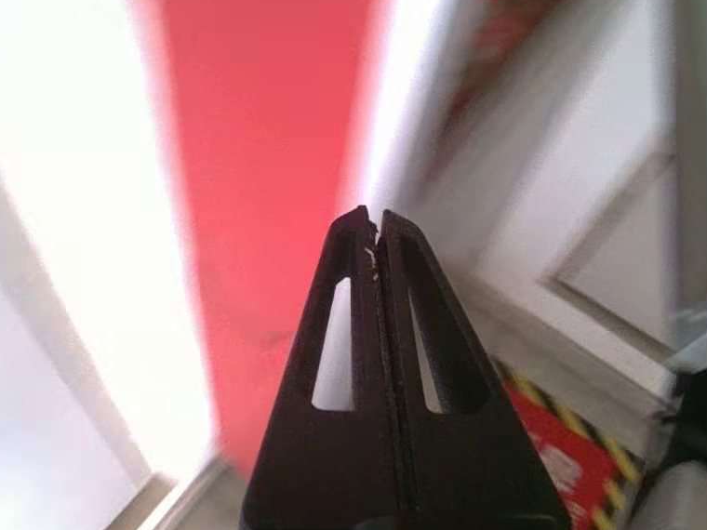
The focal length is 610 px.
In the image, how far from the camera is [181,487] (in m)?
0.938

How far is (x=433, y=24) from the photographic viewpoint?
24.5 centimetres

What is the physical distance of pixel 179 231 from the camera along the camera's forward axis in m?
0.505

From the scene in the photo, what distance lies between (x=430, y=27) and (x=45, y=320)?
1.288ft

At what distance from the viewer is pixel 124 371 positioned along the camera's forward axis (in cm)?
56.8

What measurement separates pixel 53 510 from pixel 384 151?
0.597 meters

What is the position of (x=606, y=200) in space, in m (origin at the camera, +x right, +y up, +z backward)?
(0.419, 0.108, -1.030)

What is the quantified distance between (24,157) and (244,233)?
6.02 inches

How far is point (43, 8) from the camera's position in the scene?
1.003 feet

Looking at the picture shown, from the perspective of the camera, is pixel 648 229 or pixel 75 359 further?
pixel 648 229

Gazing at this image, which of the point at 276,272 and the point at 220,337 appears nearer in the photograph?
the point at 276,272

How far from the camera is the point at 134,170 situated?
0.431 metres

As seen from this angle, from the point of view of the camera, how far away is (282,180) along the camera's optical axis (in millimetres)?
371

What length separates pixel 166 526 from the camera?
96.6cm

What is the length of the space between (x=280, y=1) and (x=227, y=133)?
0.109m

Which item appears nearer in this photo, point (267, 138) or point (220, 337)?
point (267, 138)

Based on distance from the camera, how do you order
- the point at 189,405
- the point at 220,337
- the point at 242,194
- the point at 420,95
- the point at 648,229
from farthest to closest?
the point at 648,229
the point at 189,405
the point at 220,337
the point at 242,194
the point at 420,95

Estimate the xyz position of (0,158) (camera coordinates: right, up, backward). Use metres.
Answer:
(-0.215, 0.065, -0.354)

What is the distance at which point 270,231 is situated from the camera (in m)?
0.419

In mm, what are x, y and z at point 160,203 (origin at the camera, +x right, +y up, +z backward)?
(-156, 50, -479)

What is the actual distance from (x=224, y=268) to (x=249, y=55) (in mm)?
220

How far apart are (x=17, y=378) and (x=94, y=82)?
0.272m

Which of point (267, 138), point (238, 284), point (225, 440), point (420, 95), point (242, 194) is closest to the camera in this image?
point (420, 95)
